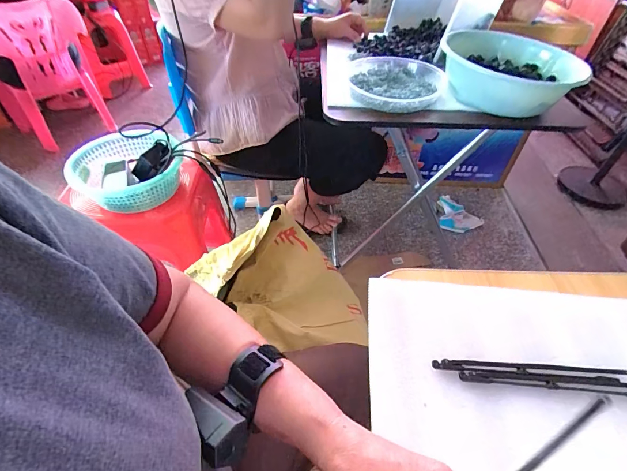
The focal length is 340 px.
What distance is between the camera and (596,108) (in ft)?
6.966

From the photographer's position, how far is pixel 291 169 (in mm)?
1035

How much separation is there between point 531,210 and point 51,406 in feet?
6.164

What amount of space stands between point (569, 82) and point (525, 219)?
1.056m

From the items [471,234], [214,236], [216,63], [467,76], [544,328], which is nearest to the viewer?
[544,328]

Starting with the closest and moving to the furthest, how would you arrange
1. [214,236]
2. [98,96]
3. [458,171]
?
[214,236], [458,171], [98,96]

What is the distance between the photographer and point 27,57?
164.9 centimetres

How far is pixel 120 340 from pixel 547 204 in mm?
1913

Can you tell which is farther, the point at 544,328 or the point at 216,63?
the point at 216,63

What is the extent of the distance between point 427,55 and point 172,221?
792mm

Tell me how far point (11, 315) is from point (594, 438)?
0.429 m

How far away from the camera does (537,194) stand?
1.675 meters

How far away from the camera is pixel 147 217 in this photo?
30.99 inches

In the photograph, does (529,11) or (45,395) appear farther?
(529,11)

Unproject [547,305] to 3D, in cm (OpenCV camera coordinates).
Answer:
(25.3, 7.6, 36.6)

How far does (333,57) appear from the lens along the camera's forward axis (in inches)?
37.72

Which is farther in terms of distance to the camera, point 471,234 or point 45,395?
point 471,234

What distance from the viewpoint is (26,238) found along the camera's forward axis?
6.75 inches

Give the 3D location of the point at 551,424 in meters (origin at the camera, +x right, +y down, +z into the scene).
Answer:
(0.209, 0.166, 0.298)

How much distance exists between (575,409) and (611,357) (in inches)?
2.95

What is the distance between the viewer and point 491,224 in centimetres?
151.7

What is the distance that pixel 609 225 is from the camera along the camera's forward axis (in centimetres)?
151.0

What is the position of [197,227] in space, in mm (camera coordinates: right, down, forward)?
(-304, -20, 891)
